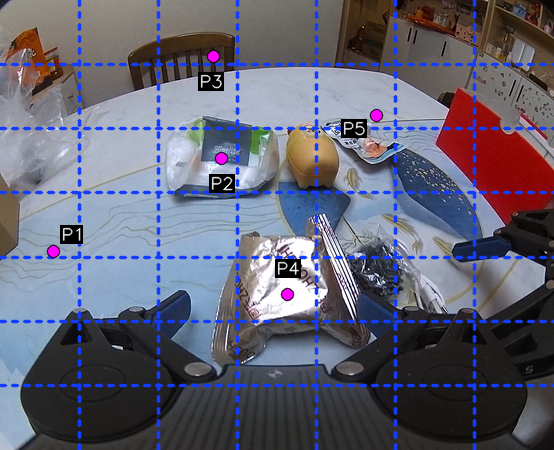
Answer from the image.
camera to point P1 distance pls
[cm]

18.7 cm.

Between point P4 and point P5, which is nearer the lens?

Point P4.

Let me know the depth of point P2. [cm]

23.2 cm.

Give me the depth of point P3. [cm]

92.1 cm.

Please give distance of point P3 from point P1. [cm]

107.3 cm.

